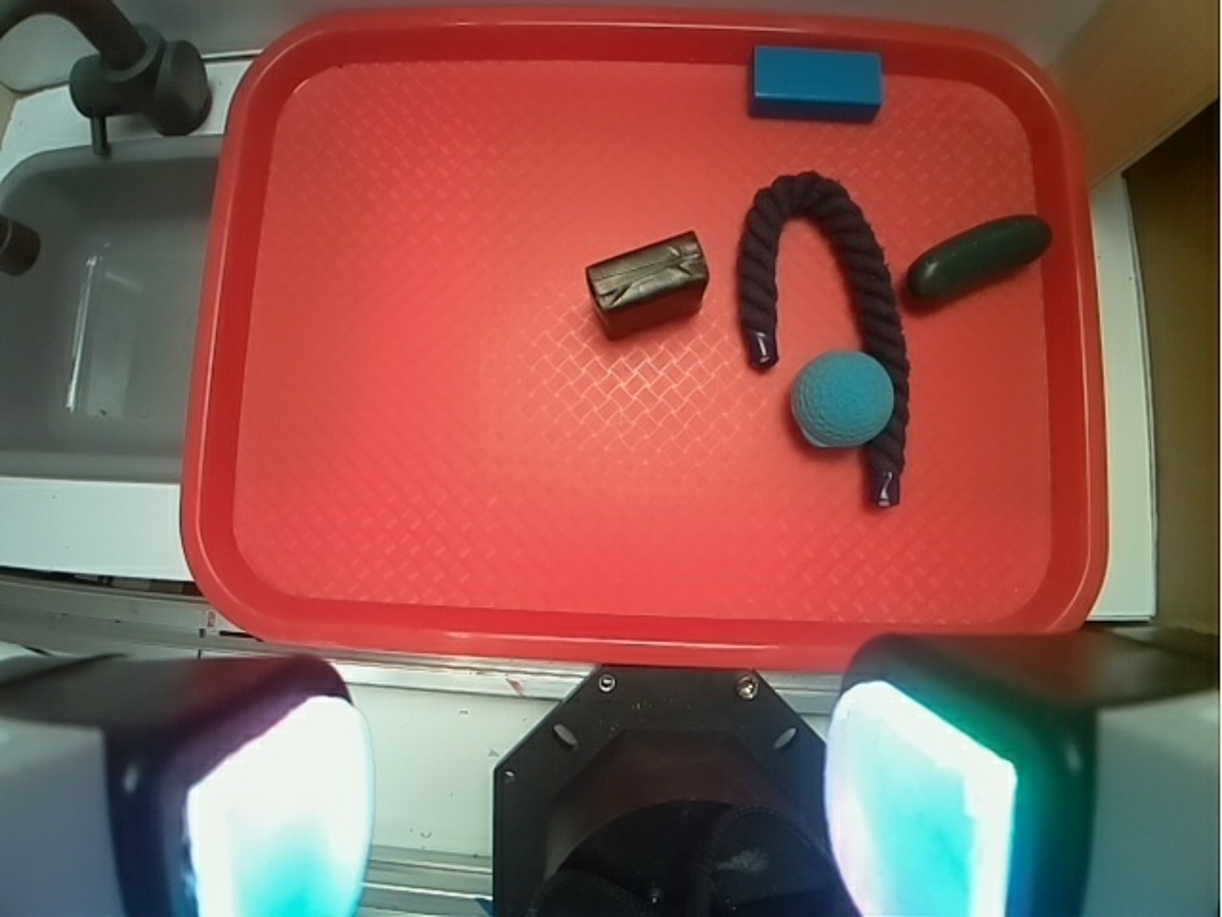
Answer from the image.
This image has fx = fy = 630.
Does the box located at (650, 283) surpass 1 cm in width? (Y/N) Y.
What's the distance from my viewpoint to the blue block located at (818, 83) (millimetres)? Approximately 289 mm.
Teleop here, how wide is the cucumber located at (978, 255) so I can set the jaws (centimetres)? Approximately 2.5 cm.
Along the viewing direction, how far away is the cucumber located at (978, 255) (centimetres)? Approximately 27.1 cm.
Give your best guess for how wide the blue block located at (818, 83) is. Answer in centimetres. Approximately 3.3 cm.
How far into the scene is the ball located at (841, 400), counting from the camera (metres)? Approximately 0.254 m.
